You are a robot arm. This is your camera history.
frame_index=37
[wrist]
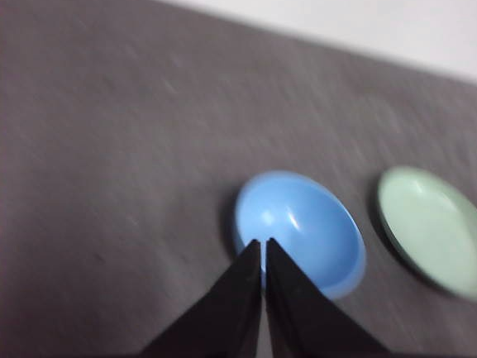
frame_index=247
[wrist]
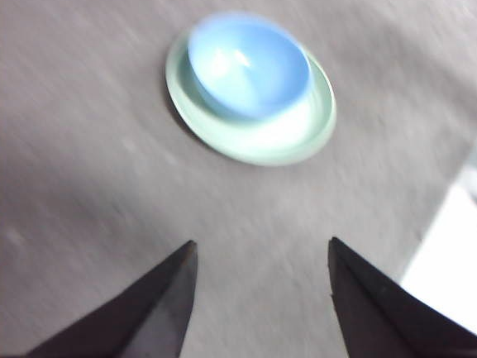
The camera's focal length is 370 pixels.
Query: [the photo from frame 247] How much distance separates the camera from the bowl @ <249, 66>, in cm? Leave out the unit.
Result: 47.7
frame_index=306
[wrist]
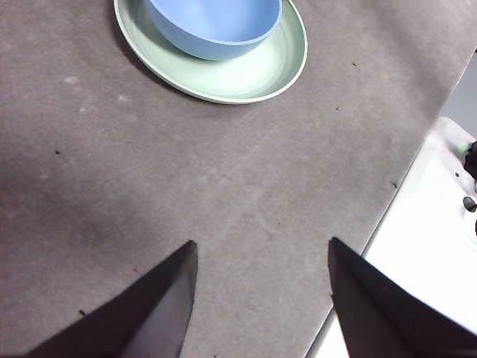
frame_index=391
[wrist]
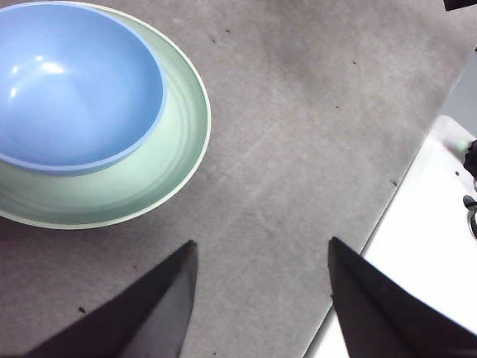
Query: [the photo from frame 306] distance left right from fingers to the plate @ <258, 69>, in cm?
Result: 0.7 left
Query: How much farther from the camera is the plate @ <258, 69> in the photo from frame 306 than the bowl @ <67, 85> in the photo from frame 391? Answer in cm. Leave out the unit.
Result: 12.1
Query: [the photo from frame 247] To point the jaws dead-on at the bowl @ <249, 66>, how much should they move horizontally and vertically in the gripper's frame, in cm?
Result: 2.0 left, 1.6 up
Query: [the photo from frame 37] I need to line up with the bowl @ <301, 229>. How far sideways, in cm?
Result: 4.0 right
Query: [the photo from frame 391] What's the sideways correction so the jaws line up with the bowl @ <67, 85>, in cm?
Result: 15.0 left
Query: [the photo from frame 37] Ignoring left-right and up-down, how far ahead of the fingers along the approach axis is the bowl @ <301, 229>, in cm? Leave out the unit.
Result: 26.0
